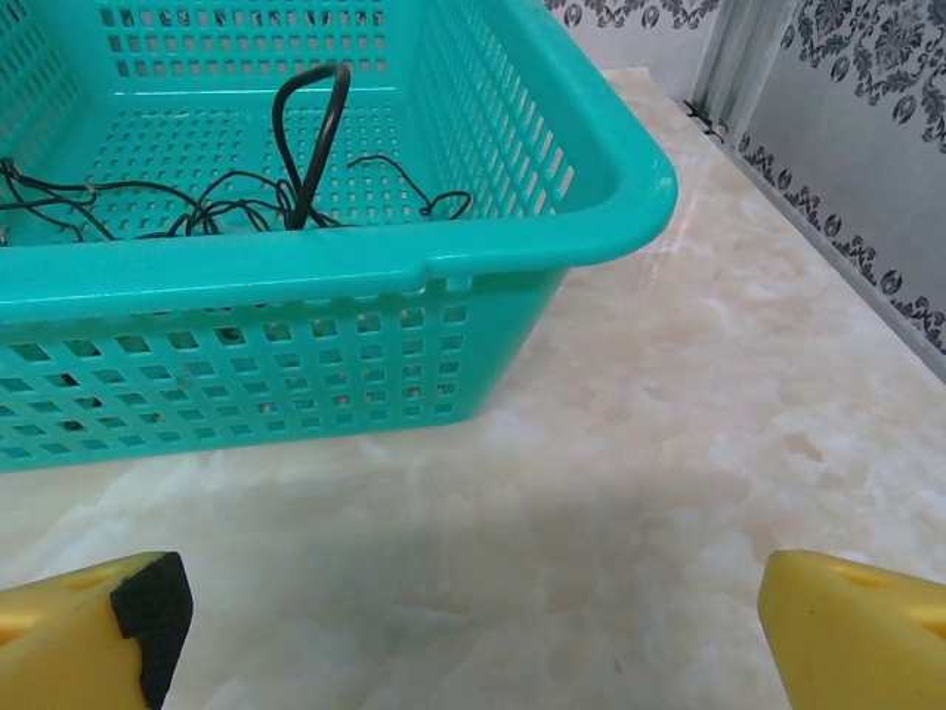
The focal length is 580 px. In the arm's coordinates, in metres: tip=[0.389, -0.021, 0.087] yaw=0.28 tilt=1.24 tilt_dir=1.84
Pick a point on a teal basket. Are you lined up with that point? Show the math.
Teal basket: at (241, 336)
Where the gripper would land, going straight down: below the picture
Gap right in the picture ≈ -0.055 m
Gap up in the picture ≈ 0.061 m
Picture right, in the arm's axes = (cos(yaw), sin(yaw)) = (cos(0.28), sin(0.28)) = (0.961, 0.276)
Picture up, in the arm's axes = (-sin(yaw), cos(yaw)) = (-0.276, 0.961)
Move = gap right × picture right + gap up × picture up = -0.055 × (0.961, 0.276) + 0.061 × (-0.276, 0.961) = (-0.070, 0.043) m
Goal = tip + move = (0.389, -0.021) + (-0.070, 0.043) = (0.319, 0.022) m
Distance to move = √((-0.070)² + 0.043²) = 0.082 m
Lined up (within 0.02 m)? 0.082 ≥ 0.02, so no
